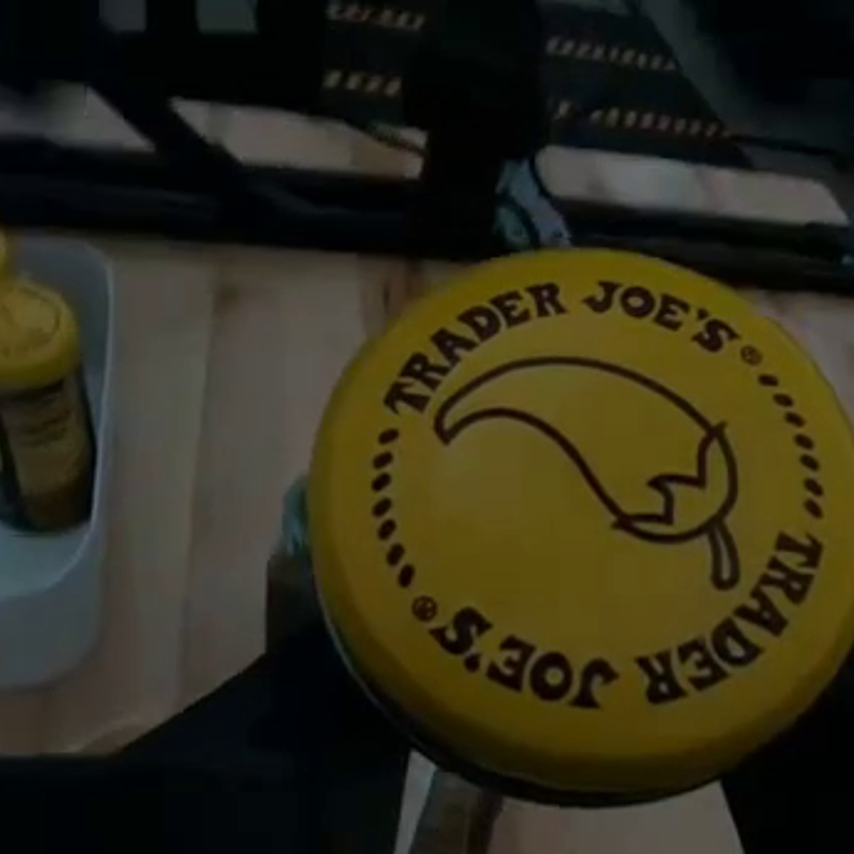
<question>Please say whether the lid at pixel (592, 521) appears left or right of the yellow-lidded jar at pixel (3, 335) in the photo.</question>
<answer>right</answer>
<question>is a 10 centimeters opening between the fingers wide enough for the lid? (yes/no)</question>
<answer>yes</answer>
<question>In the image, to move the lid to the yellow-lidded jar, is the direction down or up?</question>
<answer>up</answer>
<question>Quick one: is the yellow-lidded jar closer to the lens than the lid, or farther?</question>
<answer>farther</answer>
